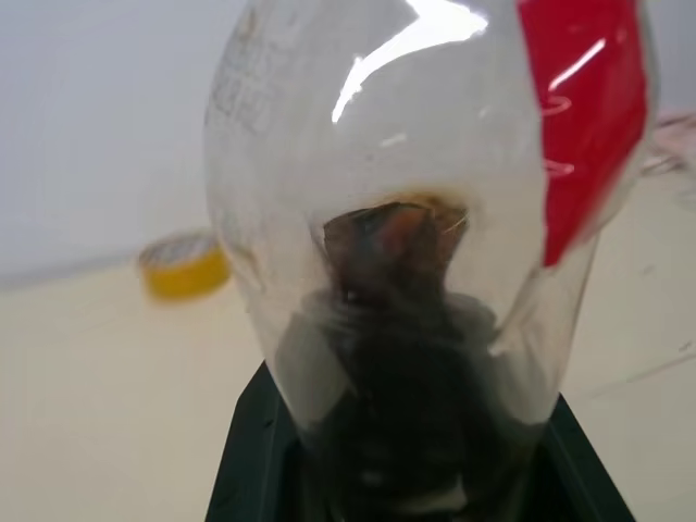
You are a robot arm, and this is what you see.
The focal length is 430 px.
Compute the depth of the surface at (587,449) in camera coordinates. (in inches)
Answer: 2.6 in.
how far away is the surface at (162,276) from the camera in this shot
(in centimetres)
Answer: 42.7 cm.
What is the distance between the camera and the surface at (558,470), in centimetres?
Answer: 6.2 cm.
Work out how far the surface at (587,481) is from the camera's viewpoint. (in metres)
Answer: 0.061 m.
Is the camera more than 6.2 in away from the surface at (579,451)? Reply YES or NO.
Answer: NO.
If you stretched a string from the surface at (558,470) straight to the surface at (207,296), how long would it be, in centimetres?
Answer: 37.5 cm.
